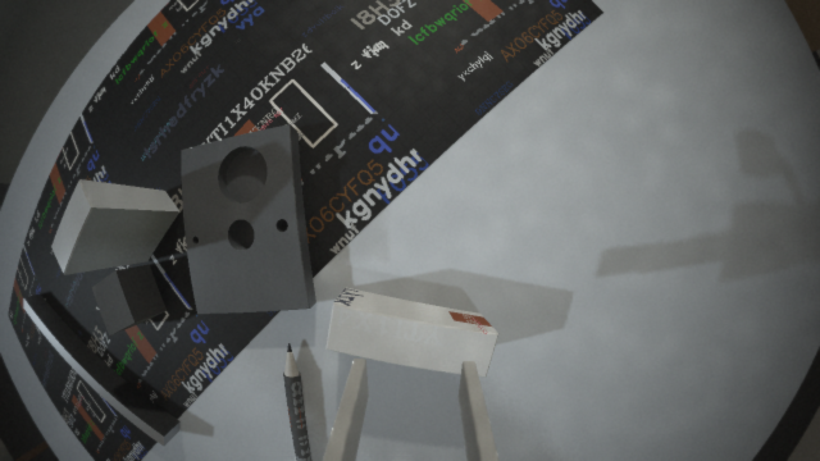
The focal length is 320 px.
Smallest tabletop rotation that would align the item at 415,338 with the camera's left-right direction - 12°
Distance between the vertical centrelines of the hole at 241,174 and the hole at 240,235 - 3 cm
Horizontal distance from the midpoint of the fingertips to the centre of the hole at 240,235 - 10 cm
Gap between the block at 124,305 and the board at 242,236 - 4 cm
